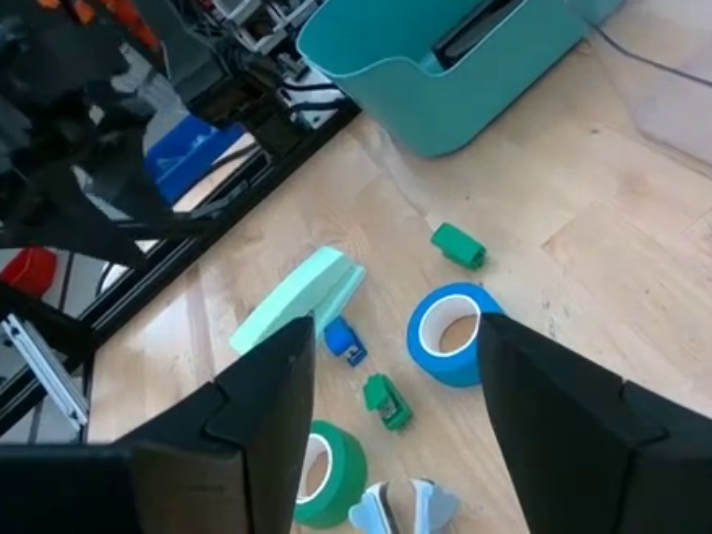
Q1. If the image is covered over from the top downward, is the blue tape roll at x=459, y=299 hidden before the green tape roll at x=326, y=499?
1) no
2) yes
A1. 2) yes

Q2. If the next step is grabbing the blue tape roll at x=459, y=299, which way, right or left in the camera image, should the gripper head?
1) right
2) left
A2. 1) right

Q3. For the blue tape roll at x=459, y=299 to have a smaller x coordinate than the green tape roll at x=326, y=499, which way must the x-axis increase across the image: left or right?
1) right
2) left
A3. 2) left

